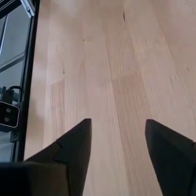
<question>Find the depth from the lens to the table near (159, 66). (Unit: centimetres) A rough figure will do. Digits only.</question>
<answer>25</answer>
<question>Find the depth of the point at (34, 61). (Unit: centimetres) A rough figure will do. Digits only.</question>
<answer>42</answer>
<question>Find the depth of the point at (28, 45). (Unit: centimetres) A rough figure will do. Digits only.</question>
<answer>45</answer>
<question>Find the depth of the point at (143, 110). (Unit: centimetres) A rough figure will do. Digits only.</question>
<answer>23</answer>
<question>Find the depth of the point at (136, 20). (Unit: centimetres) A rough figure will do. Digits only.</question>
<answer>30</answer>
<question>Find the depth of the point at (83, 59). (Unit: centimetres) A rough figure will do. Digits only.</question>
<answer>33</answer>
